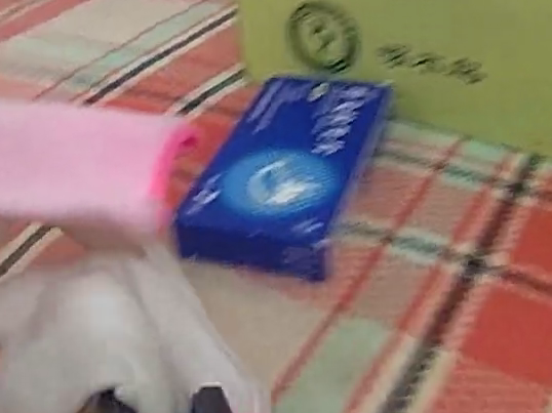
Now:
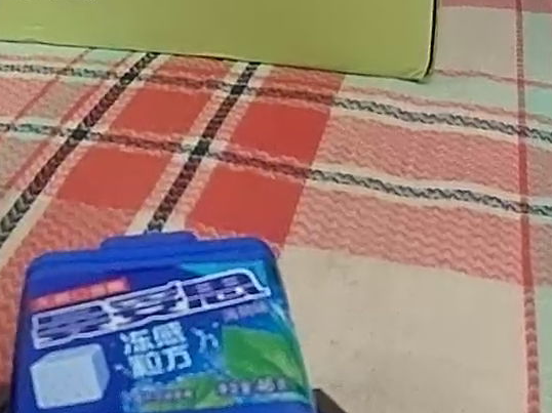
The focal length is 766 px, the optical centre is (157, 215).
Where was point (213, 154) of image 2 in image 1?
out of view
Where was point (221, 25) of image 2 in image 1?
out of view
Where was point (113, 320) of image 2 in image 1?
out of view
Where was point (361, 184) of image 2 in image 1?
out of view
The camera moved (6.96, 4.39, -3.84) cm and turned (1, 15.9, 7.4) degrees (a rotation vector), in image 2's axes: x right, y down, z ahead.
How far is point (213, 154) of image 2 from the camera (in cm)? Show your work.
In image 1: out of view, so can't triangulate
Depth by eye ≈ 28.4 cm
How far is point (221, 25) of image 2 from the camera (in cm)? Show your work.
In image 1: out of view, so can't triangulate
Depth by eye ≈ 33.7 cm
